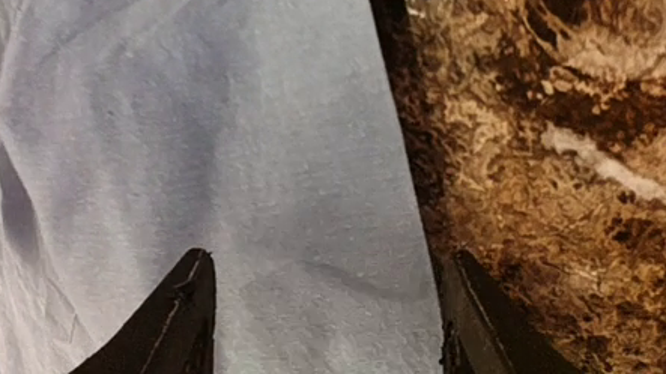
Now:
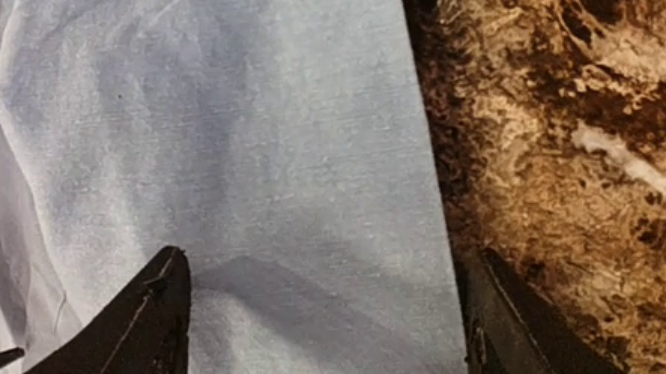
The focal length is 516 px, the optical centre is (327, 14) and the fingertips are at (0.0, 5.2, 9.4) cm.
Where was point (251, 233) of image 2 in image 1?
[238, 239]
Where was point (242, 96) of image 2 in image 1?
[225, 109]
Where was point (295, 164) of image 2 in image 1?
[277, 172]
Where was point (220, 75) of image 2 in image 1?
[203, 90]
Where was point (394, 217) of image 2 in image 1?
[373, 219]
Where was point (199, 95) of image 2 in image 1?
[184, 108]
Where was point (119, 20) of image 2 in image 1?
[109, 41]
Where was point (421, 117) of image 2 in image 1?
[395, 124]
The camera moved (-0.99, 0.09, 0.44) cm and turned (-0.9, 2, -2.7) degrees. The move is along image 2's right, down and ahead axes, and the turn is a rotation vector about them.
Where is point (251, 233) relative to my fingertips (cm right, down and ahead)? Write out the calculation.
Same point in image 1: (238, 239)
Lens distortion: too large to triangulate
Depth ≈ 10.4 cm
Right of the camera ≈ -1.6 cm
Down from the camera ≈ 4.7 cm
Offset = (right, down, depth) − fingertips = (-1.6, 4.7, 10.4) − (0.0, 5.2, 9.4) = (-1.6, -0.5, 1.0) cm
Between the fingers? maybe
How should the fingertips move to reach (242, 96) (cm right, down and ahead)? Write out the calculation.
Same point in image 1: (225, 109)
Lens distortion: small
Without the rotation = (225, 109) rotated by (0.9, -2, 2.7) degrees = (202, 96)
Disparity in x = 202 − 242 = -40 px
Pixels from centre = 202 − 327 = -125 px
Depth = (focal length × move right − pixels from centre × move ahead) ÷ disparity = (516 × (-0.99) − (-125) × 0.44) ÷ (-40) = (-510.84 − (-55)) ÷ (-40) = -455.84 ÷ (-40) = 11.4 cm
Right of the camera = (x − centre x) × depth ÷ focal length = (242 − 327) × 11.4 ÷ 516 = -1.9 cm
Down from the camera = (y − centre y) × depth ÷ focal length = (96 − 14) × 11.4 ÷ 516 = 1.8 cm
Offset = (right, down, depth) − fingertips = (-1.9, 1.8, 11.4) − (0.0, 5.2, 9.4) = (-1.9, -3.4, 2.0) cm
Between the fingers? no
